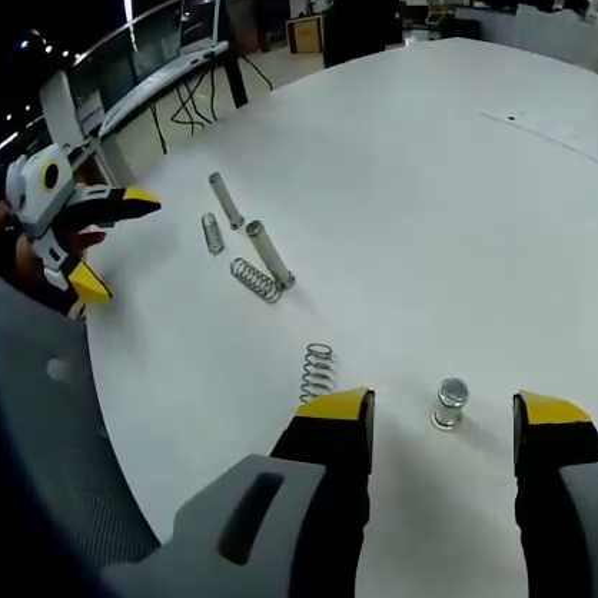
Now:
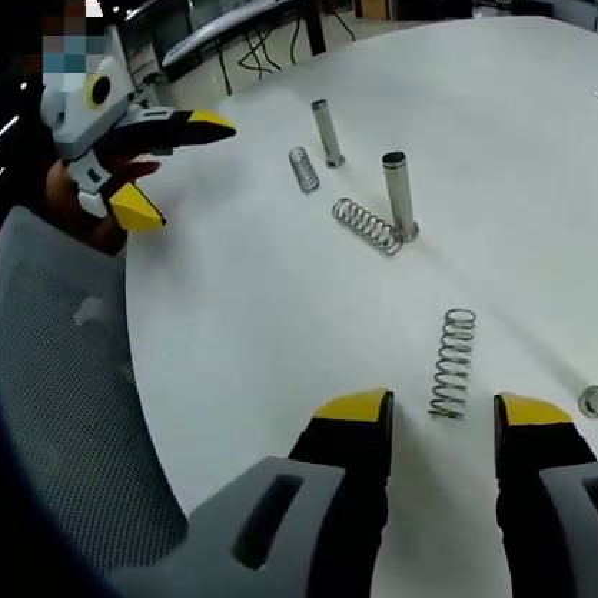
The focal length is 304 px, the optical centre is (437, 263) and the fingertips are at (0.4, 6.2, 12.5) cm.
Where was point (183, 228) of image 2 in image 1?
[127, 293]
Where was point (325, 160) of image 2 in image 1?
[229, 224]
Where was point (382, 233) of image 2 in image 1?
[266, 285]
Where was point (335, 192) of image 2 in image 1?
[236, 251]
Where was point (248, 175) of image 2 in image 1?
[174, 239]
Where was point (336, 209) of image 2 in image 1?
[232, 268]
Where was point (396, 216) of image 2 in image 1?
[272, 270]
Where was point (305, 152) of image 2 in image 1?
[214, 217]
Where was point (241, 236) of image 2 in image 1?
[169, 297]
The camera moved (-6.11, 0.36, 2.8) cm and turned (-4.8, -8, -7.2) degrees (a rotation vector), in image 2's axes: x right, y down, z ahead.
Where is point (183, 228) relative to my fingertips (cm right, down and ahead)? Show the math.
Match in image 1: (127, 293)
Lens distortion: too large to triangulate
Estimated depth: about 19.8 cm
Right of the camera: about -22.5 cm
Down from the camera: about -3.1 cm
From the fingertips = (right, down, depth) - fingertips = (-22.5, -3.1, 19.8) - (0.4, 6.2, 12.5) = (-22.9, -9.3, 7.3) cm
Between the fingers? no
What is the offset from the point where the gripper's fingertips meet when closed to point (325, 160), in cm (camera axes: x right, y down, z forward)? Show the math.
Match in image 1: (229, 224)
Lens distortion: too large to triangulate
Estimated depth: about 23.2 cm
Right of the camera: about -9.4 cm
Down from the camera: about -8.6 cm
From the fingertips = (right, down, depth) - fingertips = (-9.4, -8.6, 23.2) - (0.4, 6.2, 12.5) = (-9.8, -14.8, 10.7) cm
Between the fingers? no
